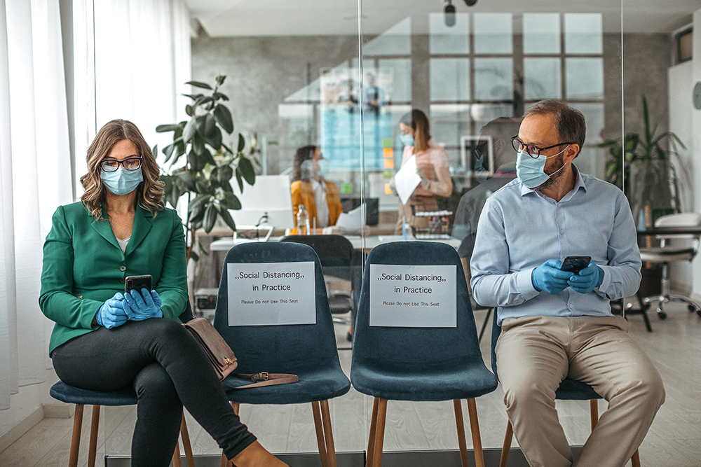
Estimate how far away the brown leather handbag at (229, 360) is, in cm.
202.0
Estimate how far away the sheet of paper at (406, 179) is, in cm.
304.9
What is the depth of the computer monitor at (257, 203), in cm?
307.6
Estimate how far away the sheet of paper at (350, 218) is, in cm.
306.1
